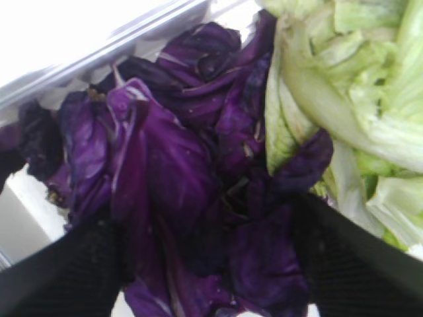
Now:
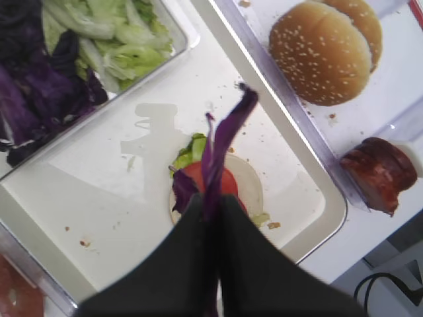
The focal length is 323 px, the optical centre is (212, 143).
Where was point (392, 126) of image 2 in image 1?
out of view
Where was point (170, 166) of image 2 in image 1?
out of view
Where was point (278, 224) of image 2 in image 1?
out of view
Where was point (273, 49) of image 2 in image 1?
out of view
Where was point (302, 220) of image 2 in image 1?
out of view
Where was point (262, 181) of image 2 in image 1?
out of view
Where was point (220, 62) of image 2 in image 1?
out of view
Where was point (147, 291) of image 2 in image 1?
on the gripper
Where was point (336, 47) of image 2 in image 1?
out of view
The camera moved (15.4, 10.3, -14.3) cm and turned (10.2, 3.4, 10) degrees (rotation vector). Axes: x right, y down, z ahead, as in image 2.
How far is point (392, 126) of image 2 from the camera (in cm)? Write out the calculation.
Same point in image 1: out of view, so can't triangulate
Depth by eye ≈ 34.5 cm
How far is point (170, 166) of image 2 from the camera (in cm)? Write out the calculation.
Same point in image 1: out of view, so can't triangulate
Depth by eye ≈ 30.8 cm
